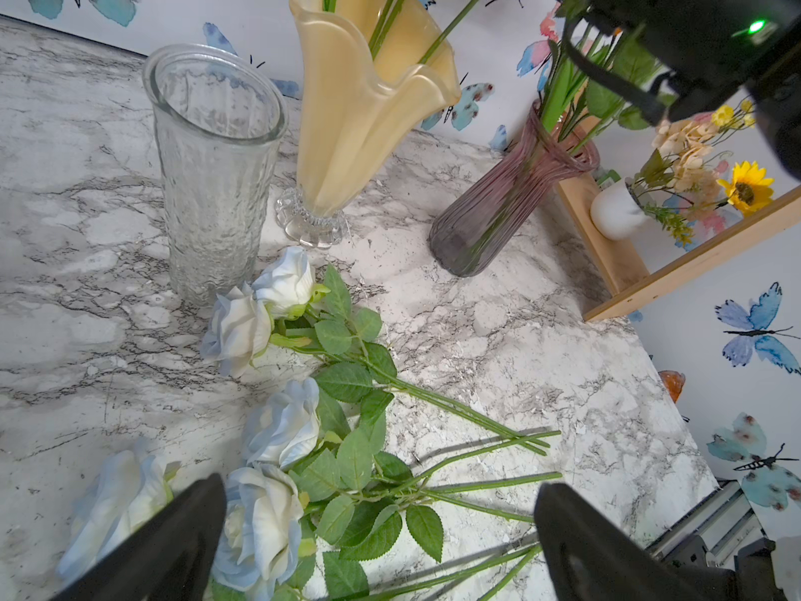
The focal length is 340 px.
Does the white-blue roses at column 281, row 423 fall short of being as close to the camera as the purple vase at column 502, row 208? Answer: No.
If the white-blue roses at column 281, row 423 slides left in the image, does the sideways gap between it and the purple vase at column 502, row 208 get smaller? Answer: No.
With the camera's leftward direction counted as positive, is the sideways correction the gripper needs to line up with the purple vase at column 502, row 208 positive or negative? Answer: Negative.
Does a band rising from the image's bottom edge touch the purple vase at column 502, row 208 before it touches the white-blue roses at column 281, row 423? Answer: No.
